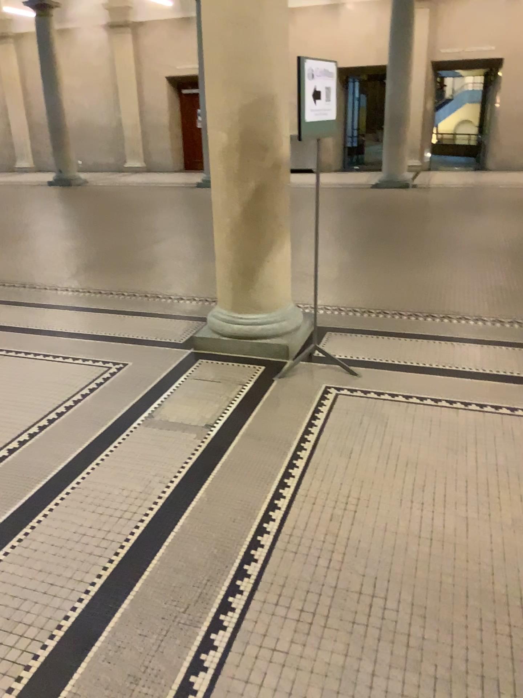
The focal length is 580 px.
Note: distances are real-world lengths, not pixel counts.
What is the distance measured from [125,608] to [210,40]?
9.90ft

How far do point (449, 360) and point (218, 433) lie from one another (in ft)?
5.53

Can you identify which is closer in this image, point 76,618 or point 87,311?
point 76,618

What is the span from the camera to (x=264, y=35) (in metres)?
3.45

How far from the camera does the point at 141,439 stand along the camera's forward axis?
302cm

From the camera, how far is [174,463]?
2.79 metres

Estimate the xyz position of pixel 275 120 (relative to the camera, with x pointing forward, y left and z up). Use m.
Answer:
(3.64, -0.09, 1.39)

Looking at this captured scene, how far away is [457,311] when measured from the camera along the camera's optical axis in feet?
14.9

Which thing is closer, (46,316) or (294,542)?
(294,542)

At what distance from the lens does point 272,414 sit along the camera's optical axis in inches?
126

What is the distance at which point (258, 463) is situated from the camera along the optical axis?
2.77 metres

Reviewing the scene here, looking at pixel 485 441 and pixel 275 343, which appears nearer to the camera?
pixel 485 441

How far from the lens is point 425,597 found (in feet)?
6.49

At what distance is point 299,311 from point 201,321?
31.1 inches

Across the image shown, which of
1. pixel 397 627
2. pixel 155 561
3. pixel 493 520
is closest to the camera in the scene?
pixel 397 627

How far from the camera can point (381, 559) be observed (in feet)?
7.05

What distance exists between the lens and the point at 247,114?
3561mm

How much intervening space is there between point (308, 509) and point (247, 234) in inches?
79.1

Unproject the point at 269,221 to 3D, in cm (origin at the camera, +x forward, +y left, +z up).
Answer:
(382, -6, 80)

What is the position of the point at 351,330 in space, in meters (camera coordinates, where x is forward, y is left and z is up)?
(4.36, -0.69, 0.09)

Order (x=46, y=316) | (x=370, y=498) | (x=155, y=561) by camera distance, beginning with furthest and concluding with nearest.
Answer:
(x=46, y=316) > (x=370, y=498) > (x=155, y=561)

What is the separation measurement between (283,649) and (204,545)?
1.82 ft

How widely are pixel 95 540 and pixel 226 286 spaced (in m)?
2.10
